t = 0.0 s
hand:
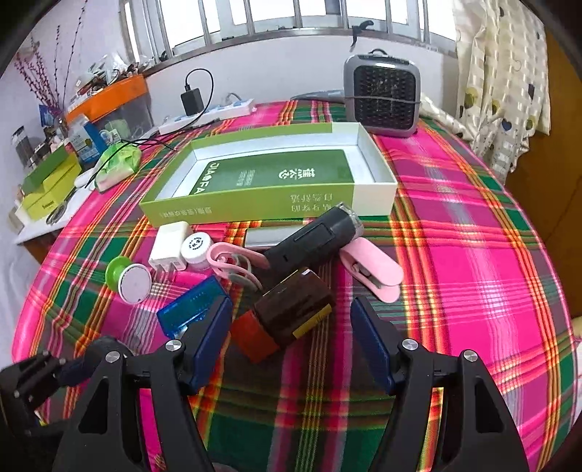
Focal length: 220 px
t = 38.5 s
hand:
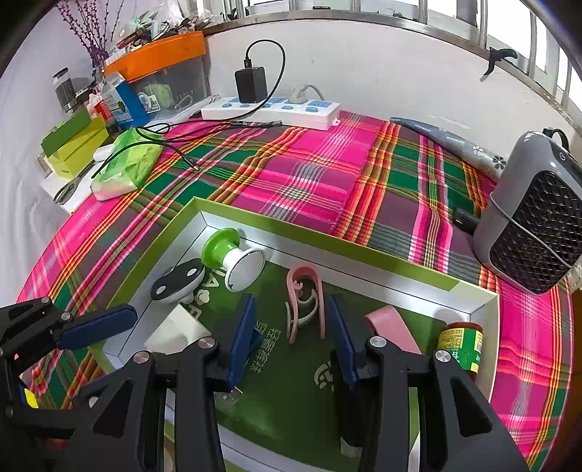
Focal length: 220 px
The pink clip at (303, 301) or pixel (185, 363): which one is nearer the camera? pixel (185, 363)
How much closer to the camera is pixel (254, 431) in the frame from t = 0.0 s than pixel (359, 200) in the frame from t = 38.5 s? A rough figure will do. 4 inches
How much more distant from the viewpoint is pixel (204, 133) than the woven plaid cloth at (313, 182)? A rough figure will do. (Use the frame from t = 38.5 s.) approx. 4 inches
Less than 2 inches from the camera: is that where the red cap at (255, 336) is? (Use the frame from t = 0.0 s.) no
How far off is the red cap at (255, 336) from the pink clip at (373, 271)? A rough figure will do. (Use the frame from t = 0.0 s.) approx. 3 inches
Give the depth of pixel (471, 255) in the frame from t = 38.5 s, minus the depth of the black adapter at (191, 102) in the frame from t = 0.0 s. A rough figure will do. -11 inches
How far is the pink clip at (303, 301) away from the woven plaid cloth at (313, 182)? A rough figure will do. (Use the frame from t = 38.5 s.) approx. 5 inches
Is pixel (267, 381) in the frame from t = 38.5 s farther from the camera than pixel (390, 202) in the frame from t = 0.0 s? no
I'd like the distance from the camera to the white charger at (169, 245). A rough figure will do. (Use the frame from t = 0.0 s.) approx. 6 inches
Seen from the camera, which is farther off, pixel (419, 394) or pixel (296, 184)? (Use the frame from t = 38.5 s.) pixel (296, 184)
